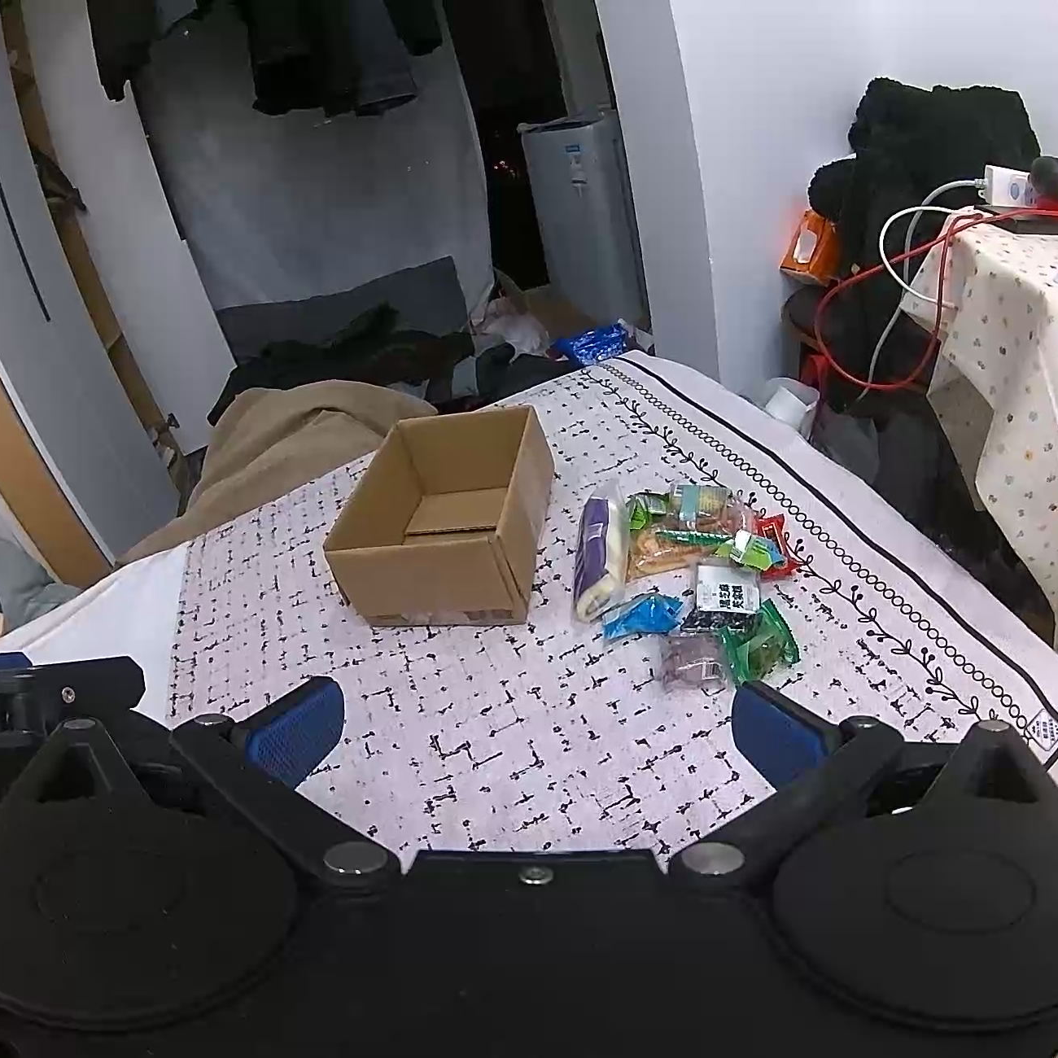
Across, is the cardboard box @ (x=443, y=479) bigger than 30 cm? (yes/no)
no
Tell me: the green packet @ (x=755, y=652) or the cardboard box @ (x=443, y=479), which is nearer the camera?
the green packet
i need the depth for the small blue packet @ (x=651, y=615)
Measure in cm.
about 44.2 cm
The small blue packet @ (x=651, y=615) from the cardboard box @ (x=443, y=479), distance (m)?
about 0.293 m
